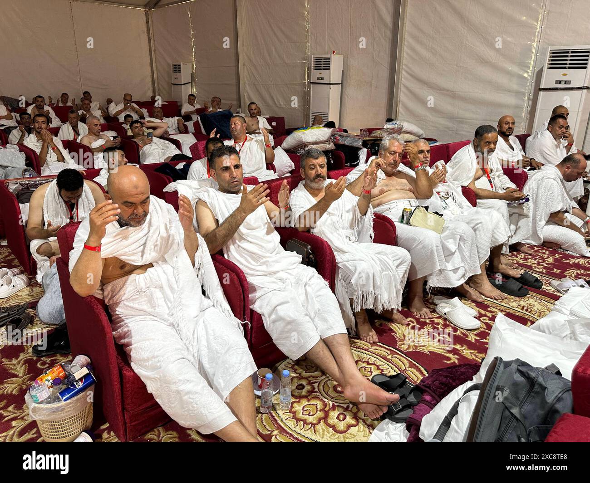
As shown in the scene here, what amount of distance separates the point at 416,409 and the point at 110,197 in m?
1.78

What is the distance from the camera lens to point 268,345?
264 cm

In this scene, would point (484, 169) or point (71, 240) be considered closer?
point (71, 240)

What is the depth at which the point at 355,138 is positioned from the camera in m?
5.58

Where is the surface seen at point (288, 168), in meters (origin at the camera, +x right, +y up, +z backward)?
(-0.08, 0.94, -5.58)

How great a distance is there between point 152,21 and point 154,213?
12047 millimetres

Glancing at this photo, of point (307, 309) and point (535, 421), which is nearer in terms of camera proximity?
point (535, 421)

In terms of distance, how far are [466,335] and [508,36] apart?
498cm

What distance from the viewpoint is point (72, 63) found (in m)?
11.2

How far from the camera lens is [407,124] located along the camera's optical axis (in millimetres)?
6711

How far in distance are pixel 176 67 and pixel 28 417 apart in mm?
11263

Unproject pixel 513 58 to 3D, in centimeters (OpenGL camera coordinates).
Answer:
(307, 257, -612)

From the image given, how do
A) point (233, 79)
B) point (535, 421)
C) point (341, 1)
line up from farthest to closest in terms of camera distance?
point (233, 79), point (341, 1), point (535, 421)

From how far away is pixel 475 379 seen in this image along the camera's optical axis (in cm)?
182

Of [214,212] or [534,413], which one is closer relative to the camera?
[534,413]

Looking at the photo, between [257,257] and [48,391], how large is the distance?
1293 millimetres

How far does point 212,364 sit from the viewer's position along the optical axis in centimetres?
214

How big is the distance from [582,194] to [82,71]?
1163cm

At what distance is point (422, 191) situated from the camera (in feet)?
12.6

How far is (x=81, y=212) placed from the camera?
3.42m

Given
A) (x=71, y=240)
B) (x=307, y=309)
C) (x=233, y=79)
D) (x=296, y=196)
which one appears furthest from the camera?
(x=233, y=79)

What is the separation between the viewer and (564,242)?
4520 millimetres

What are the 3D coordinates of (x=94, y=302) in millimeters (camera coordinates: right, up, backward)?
(-908, -278, -1980)
